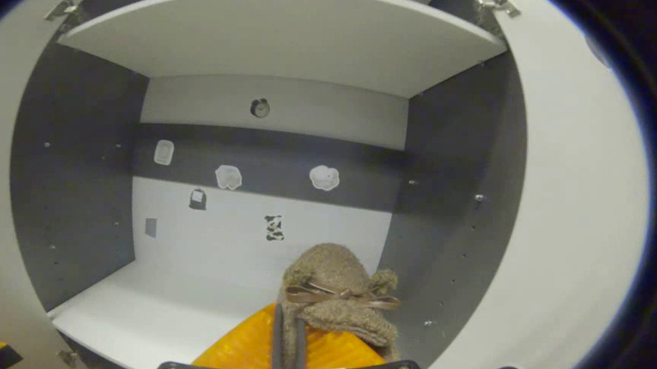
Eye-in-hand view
What's the depth of the spot at pixel column 456, row 289 in this frame?
Around 190 millimeters.
Which object lies further away from the lens, the spot at pixel column 111, row 327 or the spot at pixel column 183, row 189?
The spot at pixel column 183, row 189.
what's the real distance the spot at pixel column 199, row 178 to the spot at pixel column 453, row 175
Around 387 millimeters.
depth of the spot at pixel column 453, row 175
Around 250 millimeters.
Depth to the spot at pixel column 195, row 50, please.
Around 257 millimeters.
From the camera's viewpoint, is the spot at pixel column 164, row 45 closer in than the spot at pixel column 199, row 178?
Yes.
